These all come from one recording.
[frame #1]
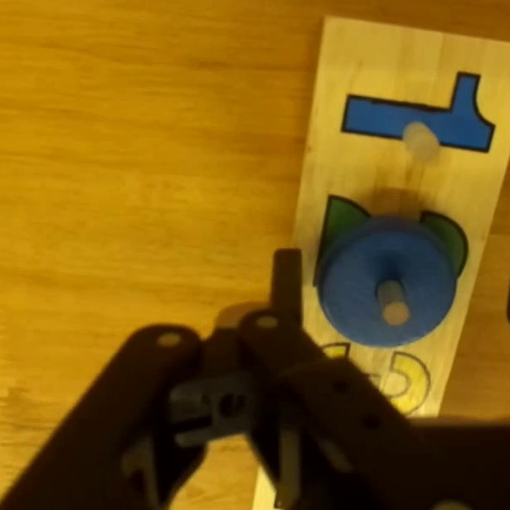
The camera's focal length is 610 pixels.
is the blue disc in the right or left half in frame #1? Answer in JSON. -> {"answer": "right"}
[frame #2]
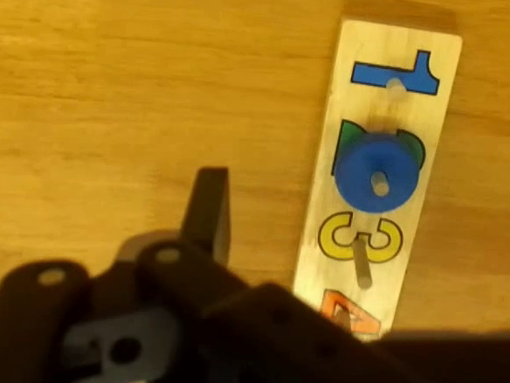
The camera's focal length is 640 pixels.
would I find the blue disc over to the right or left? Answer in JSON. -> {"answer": "right"}
